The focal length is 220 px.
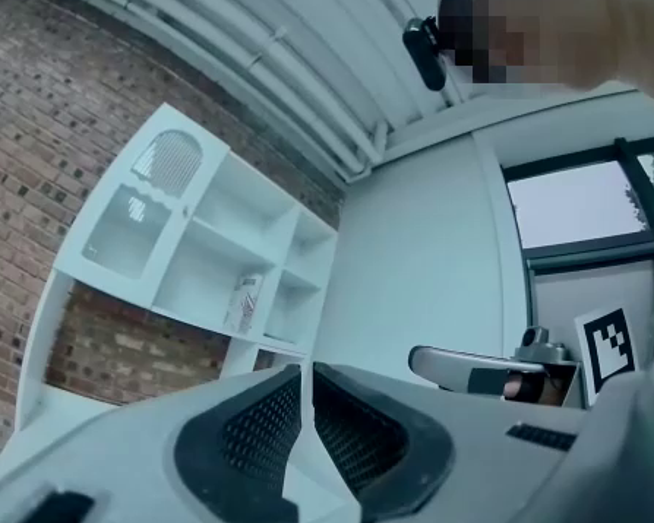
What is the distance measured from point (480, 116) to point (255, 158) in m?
1.407

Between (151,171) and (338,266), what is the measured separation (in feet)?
3.838

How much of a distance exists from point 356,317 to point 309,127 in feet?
3.925

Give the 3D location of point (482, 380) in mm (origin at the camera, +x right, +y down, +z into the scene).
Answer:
(104, 78, 124)

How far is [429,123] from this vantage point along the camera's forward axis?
133.4 centimetres

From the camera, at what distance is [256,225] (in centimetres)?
108.0

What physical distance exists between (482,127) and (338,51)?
3.349ft

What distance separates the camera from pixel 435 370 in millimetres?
147

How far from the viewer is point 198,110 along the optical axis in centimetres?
91.4

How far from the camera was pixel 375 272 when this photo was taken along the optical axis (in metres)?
1.281

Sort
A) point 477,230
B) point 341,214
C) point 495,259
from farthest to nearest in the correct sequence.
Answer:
point 341,214 > point 477,230 > point 495,259

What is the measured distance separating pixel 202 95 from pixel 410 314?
159.9 cm

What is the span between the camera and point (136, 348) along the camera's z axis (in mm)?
665

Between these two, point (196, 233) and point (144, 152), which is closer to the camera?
point (144, 152)

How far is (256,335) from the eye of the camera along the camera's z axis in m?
0.780

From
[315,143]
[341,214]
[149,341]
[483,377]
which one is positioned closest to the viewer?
[483,377]

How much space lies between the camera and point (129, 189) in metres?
0.474

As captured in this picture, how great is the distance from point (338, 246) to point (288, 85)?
1.064m

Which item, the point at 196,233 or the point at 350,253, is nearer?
the point at 196,233

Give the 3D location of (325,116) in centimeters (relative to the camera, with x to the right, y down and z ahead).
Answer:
(0.9, -88.7, 120.9)

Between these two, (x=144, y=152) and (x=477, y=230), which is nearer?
(x=144, y=152)

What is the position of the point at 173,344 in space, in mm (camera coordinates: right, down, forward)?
(-641, 360, 780)

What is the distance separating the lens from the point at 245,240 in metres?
1.021
